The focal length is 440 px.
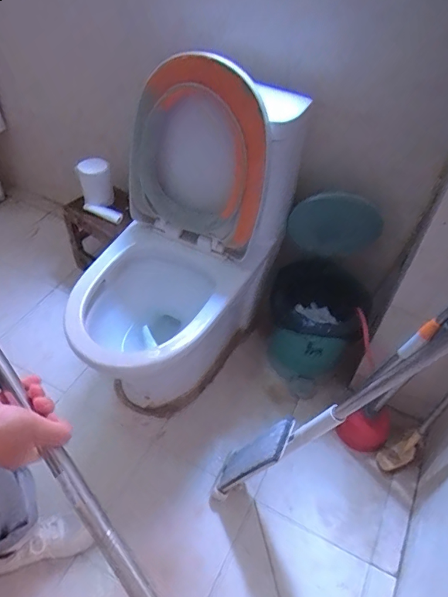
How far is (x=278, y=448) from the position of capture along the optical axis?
2.791ft

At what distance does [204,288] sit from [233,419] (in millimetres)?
392

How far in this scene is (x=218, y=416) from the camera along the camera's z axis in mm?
1246

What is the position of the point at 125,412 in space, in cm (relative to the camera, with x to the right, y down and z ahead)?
(-28.3, 32.8, 126.6)

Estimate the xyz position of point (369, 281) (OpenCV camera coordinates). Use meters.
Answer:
(0.407, -0.049, 1.234)

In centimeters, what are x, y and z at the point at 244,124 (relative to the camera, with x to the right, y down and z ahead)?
(4.1, -35.3, 89.0)

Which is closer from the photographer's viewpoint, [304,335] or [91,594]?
[91,594]

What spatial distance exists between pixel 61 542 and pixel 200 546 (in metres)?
0.319

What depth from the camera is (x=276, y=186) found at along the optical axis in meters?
1.173

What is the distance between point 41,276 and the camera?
1636 mm

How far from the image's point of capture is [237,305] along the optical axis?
1.364 m

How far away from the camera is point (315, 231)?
4.140 ft

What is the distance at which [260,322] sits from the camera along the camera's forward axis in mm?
1340

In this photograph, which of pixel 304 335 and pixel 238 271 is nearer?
pixel 238 271

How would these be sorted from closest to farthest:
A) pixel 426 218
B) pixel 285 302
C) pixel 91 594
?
pixel 91 594
pixel 426 218
pixel 285 302

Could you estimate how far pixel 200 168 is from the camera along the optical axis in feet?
3.272

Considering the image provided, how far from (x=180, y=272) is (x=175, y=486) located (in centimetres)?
56.0

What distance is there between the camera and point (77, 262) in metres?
1.574

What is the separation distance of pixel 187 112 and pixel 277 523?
980mm

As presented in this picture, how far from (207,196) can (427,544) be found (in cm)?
90.7

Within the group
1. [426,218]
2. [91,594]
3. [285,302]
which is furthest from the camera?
[285,302]

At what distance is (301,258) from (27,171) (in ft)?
4.044

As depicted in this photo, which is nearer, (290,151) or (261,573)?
(261,573)
